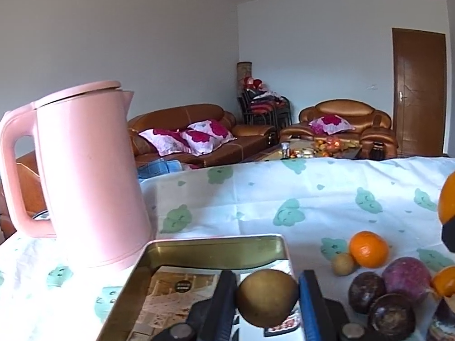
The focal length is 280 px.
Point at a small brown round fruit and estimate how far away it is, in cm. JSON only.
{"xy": [267, 298], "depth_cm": 10.5}
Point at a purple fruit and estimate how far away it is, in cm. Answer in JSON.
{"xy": [407, 277], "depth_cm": 21.7}
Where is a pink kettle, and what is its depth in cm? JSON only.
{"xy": [90, 176], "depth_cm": 26.3}
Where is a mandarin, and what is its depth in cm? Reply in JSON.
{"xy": [368, 248], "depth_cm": 28.2}
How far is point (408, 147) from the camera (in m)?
3.916
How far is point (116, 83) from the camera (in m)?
0.270
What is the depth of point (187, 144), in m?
2.553
